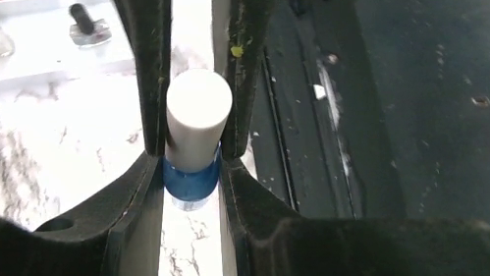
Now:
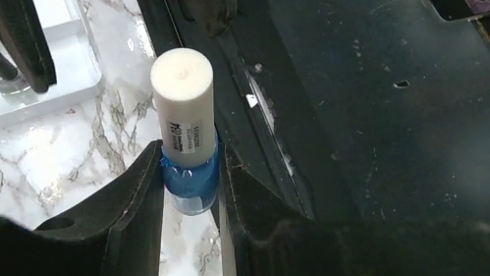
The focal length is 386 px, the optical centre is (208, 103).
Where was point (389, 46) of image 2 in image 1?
[475, 57]
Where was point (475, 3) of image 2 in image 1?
out of view
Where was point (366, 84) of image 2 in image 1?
[442, 95]
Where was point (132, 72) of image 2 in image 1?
[204, 43]
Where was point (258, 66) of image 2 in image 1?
[332, 57]
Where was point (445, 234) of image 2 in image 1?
on the gripper
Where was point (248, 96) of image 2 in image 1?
[316, 87]
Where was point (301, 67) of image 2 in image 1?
[377, 65]
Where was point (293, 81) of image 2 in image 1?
[365, 78]
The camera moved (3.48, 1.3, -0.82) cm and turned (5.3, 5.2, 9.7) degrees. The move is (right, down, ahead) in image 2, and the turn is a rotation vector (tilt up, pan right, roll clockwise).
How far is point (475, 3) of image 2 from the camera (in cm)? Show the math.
Same point in image 1: out of view, so can't triangulate
Depth by eye ≈ 57.1 cm
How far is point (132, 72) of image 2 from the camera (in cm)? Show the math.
Same point in image 1: (204, 43)
Lens distortion: small
Without the rotation = (204, 43) rotated by (-5.3, -5.2, -9.7) degrees = (162, 83)
Parallax in x = 162 − 132 = 30 px
Pixels from centre = 162 − 208 = -46 px
Depth = (focal length × move right − pixels from centre × move ahead) ÷ parallax = (386 × 3.48 − (-46) × (-0.82)) ÷ 30 = (1343.28 − 37.72) ÷ 30 = 1305.56 ÷ 30 = 43.5 cm
